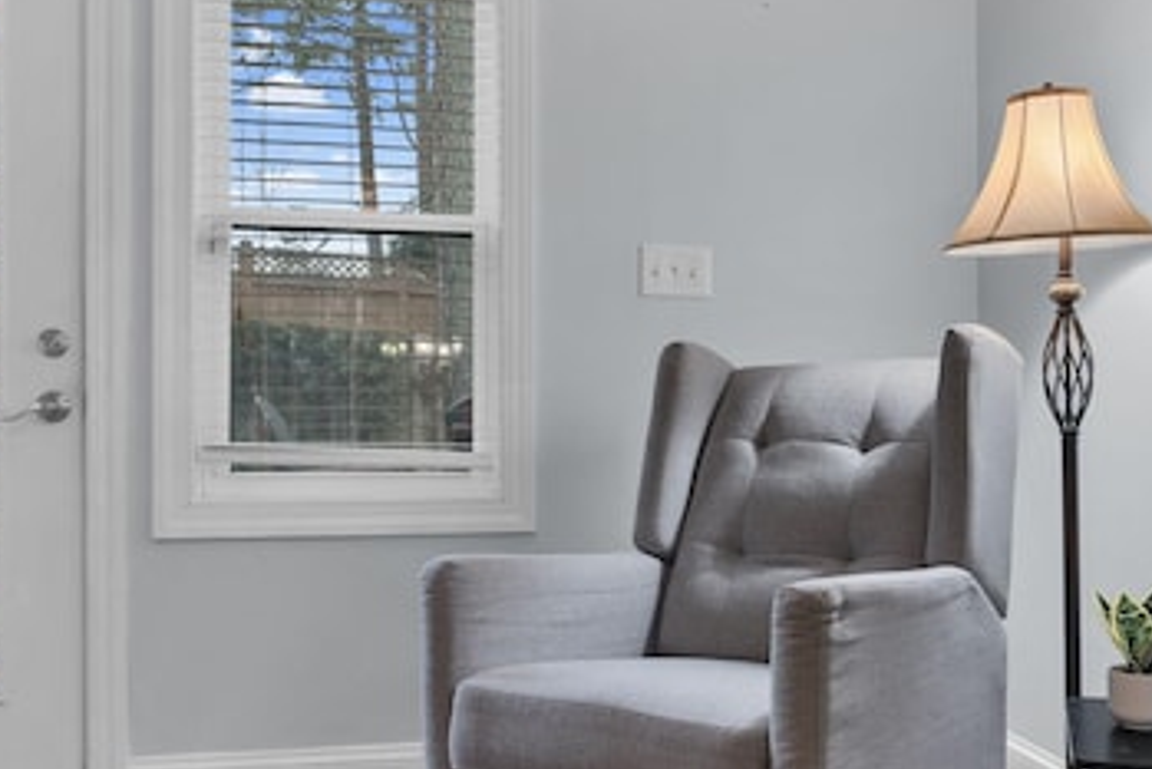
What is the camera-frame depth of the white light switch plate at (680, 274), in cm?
280.7
